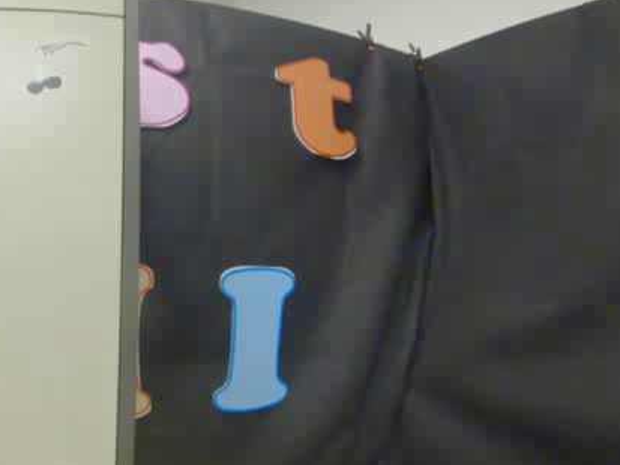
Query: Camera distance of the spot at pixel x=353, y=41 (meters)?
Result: About 1.133 meters.
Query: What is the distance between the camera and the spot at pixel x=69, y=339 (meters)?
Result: I'd estimate 0.373 meters.
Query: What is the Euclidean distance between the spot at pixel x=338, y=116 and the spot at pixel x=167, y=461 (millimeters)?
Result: Somewhere around 865 millimeters.
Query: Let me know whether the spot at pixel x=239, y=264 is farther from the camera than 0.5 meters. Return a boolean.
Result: true
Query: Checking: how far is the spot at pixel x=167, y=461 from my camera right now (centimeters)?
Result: Approximately 75.6 centimeters.
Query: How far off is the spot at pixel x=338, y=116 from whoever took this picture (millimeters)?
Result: 1036 millimeters.
